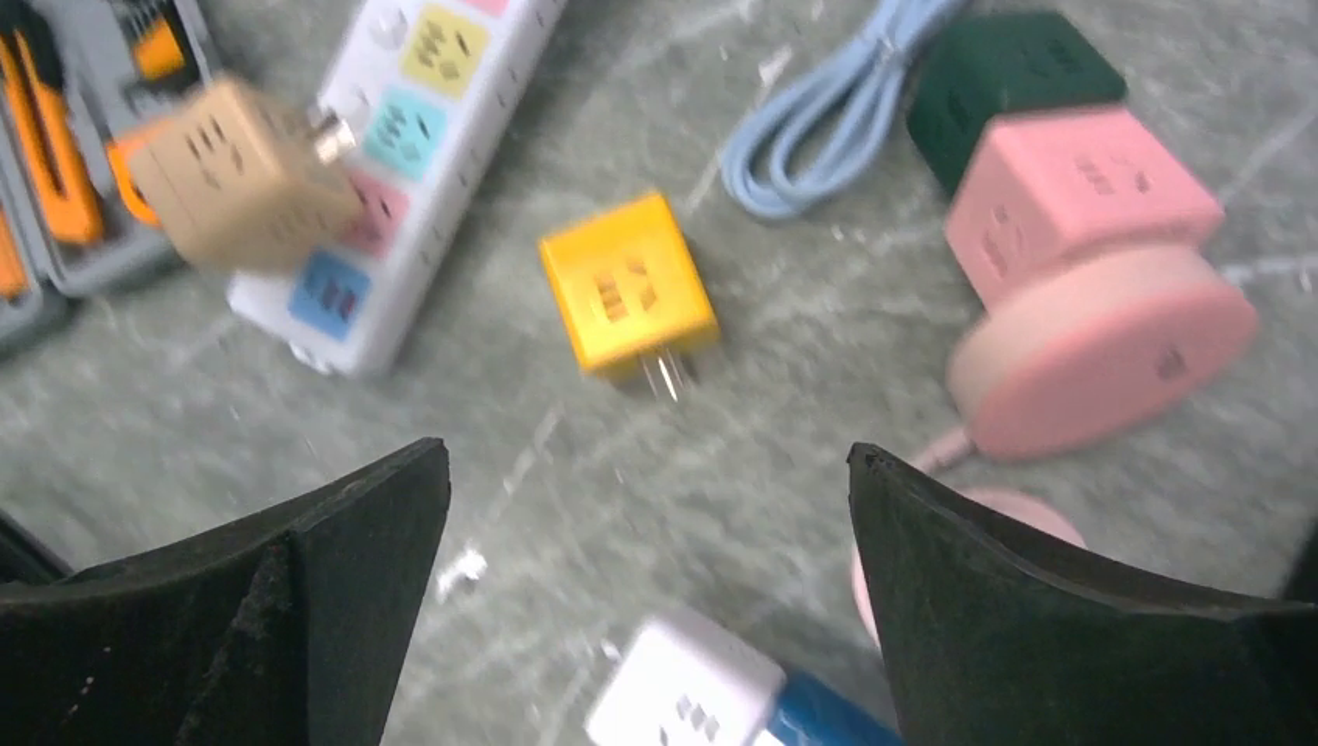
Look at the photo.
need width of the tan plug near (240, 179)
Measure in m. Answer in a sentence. The tan plug near (240, 179) is approximately 0.076 meters in width.
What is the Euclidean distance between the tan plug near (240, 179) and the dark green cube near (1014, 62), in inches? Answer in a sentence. distance from the tan plug near (240, 179) to the dark green cube near (1014, 62) is roughly 12.2 inches
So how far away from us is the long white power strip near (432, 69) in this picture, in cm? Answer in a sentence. From the viewpoint of this photo, the long white power strip near (432, 69) is 31.1 centimeters away.
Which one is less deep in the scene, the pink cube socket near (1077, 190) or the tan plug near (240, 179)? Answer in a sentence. Comparing the pink cube socket near (1077, 190) with the tan plug near (240, 179), the nearer to the camera is the pink cube socket.
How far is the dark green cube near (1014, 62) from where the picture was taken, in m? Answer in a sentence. The camera is separated from the dark green cube near (1014, 62) by 0.267 meters.
